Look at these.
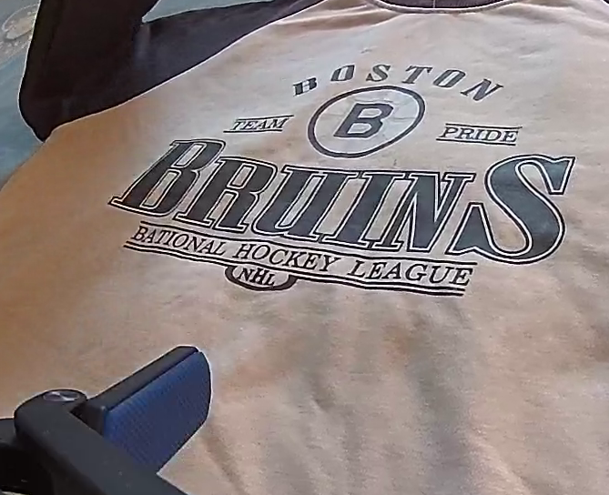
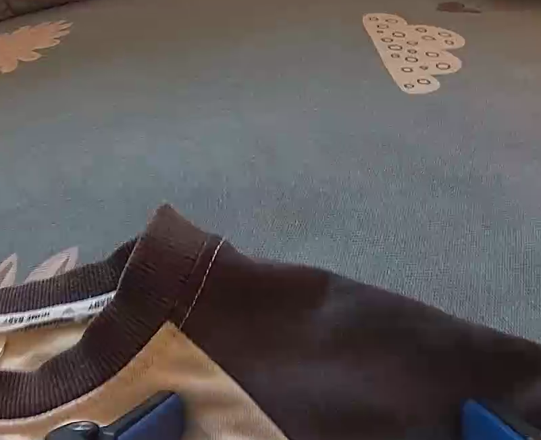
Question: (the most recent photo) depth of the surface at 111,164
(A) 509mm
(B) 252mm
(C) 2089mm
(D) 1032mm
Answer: B

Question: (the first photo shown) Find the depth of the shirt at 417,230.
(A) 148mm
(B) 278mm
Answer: B

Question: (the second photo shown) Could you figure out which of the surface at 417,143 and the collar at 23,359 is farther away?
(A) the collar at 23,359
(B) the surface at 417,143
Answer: B

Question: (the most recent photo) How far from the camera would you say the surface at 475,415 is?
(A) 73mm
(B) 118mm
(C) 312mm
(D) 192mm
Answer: B

